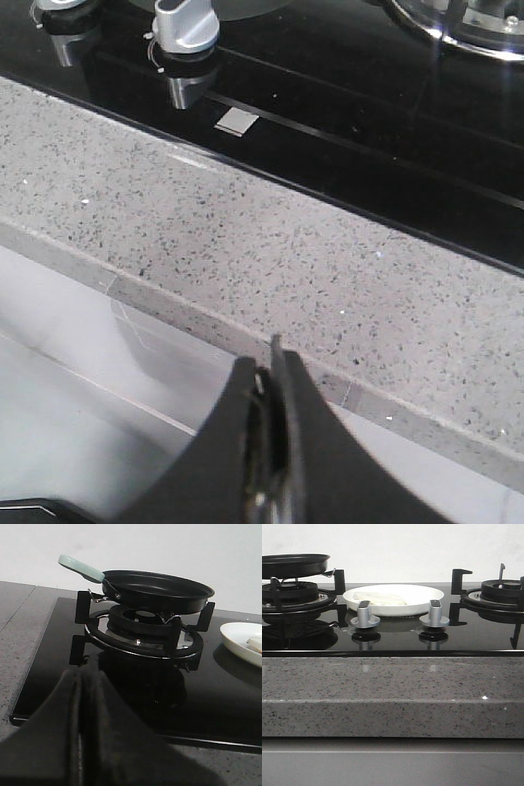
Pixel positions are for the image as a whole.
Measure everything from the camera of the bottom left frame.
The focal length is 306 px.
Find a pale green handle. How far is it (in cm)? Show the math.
Pixel: (81, 568)
Edge pixels: (59, 558), (103, 580)
Size in pixels = sqrt((103 - 59)^2 + (580 - 558)^2) = 49 px
Real size: about 6.1 cm
Distance from the camera = focal length * real size / size in pixels = 306 * 6.1 / 49 = 38.1 cm
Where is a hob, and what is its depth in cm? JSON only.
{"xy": [52, 680], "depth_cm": 31.8}
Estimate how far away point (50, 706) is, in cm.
9.1
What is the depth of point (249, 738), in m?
0.26
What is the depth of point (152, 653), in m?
0.39
